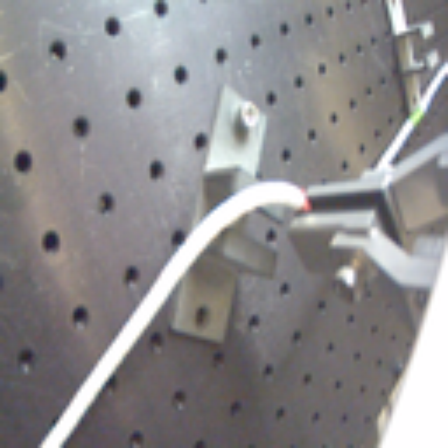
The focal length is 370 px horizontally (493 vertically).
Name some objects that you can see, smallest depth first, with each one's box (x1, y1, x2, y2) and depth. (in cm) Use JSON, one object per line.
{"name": "metal bracket", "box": [172, 88, 276, 343], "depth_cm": 16.3}
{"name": "silver screw", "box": [238, 102, 259, 133], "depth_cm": 17.4}
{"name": "metal bracket", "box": [385, 0, 441, 112], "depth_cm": 27.2}

